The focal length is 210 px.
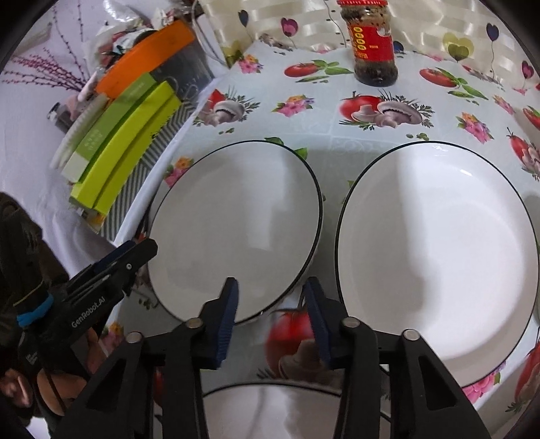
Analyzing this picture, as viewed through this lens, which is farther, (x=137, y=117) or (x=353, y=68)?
(x=137, y=117)

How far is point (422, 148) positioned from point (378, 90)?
0.153m

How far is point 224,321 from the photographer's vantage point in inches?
3.21

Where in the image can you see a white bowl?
(270, 408)

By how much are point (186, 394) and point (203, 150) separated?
290 mm

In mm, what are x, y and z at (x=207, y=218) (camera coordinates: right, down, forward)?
(-58, -10, 188)

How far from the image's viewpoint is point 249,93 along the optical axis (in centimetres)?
29.7

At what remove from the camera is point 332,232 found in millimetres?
156

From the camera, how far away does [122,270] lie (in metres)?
0.134

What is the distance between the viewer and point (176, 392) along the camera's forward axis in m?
0.042

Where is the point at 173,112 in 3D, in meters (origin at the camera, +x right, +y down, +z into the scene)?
(-0.194, -0.236, 0.340)

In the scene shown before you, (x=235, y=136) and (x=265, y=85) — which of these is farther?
(x=265, y=85)

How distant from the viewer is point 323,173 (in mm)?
182

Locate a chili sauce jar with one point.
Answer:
(373, 43)

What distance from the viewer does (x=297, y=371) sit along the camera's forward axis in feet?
0.399

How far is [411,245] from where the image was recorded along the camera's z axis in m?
0.127

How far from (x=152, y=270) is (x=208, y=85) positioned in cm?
51.3

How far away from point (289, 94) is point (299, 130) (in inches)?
3.90

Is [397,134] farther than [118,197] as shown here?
No
